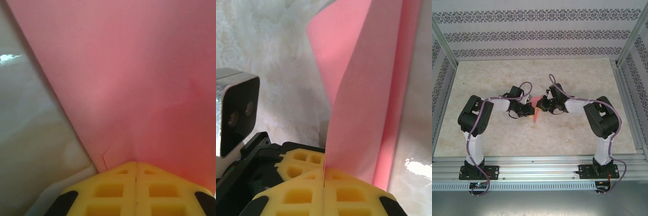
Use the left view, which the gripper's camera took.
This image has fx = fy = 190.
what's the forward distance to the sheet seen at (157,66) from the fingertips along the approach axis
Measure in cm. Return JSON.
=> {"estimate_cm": 1.0}
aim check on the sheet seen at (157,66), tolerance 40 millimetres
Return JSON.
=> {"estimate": false}
